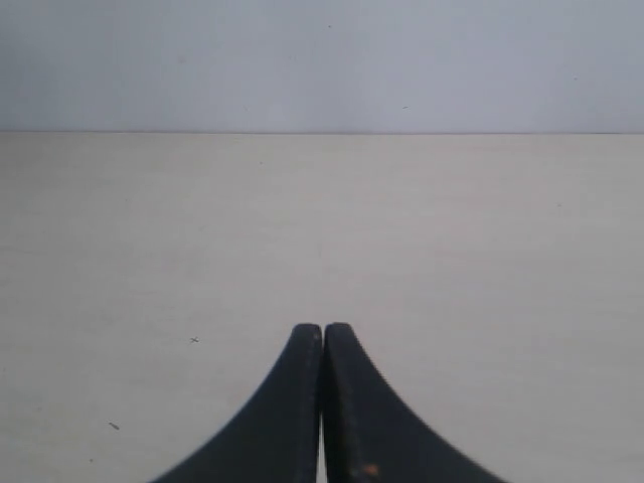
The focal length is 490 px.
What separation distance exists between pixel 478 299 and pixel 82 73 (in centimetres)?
70.6

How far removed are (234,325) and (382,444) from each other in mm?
484

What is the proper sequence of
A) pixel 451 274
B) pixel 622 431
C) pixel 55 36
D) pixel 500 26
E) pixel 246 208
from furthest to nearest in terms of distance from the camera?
pixel 55 36, pixel 246 208, pixel 500 26, pixel 451 274, pixel 622 431

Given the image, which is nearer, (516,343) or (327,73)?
(516,343)

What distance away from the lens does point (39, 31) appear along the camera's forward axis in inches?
30.45

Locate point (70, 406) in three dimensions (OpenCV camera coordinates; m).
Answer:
(-0.248, 0.182, 0.498)

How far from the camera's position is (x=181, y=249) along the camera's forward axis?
2.097ft

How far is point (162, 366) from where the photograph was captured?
514 millimetres

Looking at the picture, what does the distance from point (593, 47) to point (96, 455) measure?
26.80 inches

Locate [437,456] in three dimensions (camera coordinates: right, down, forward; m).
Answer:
(0.016, 0.031, 0.067)

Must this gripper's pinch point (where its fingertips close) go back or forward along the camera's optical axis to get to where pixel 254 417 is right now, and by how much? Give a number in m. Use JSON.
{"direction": "back", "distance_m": 0.043}

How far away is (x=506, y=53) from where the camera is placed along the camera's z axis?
0.615m

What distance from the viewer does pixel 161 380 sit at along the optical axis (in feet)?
1.648

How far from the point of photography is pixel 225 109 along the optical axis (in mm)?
792

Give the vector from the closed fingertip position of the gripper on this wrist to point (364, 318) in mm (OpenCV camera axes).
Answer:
(45, 66, 395)

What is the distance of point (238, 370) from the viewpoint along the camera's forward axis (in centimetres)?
49.5

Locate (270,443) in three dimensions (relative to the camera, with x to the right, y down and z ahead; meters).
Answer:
(-0.007, 0.031, 0.070)

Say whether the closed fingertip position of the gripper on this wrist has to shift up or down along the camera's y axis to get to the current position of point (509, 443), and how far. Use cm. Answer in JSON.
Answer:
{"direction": "down", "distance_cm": 14.5}

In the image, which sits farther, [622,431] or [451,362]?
[451,362]

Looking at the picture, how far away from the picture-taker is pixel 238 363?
0.501 m

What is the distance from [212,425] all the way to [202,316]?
0.129m

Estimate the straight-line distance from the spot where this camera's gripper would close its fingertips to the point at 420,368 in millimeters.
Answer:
370

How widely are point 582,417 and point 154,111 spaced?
736 mm

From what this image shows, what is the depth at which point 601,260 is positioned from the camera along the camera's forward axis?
519mm

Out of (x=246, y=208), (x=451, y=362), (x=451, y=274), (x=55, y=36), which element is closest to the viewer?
(x=451, y=362)

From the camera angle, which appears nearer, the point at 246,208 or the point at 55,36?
the point at 246,208

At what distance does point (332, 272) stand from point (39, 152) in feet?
2.059
